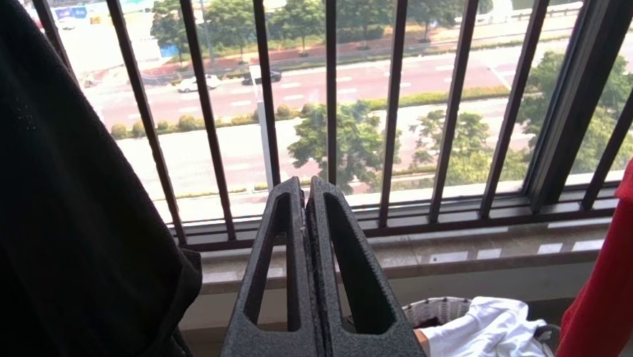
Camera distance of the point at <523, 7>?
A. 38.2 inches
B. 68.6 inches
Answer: A
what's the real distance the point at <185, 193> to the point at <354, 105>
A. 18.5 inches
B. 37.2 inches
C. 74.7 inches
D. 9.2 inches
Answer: A
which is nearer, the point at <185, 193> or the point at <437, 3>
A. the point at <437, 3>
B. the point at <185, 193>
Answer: A
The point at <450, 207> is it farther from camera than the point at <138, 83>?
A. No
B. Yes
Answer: B
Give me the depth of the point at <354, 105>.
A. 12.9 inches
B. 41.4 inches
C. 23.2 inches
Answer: B
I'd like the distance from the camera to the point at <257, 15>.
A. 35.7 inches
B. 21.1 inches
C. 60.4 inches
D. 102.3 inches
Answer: A
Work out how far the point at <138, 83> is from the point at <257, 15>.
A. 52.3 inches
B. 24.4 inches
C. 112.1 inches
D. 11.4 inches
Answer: D
